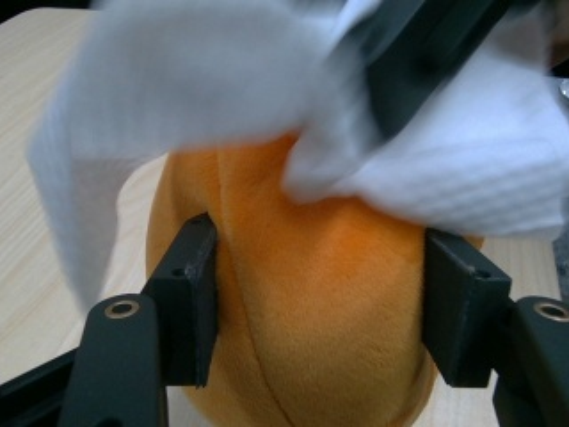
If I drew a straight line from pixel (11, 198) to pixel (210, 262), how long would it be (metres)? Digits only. 0.252
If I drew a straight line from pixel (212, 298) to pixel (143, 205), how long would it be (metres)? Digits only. 0.186
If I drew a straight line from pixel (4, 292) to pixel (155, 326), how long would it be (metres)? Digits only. 0.205
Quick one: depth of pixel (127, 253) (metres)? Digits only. 0.224
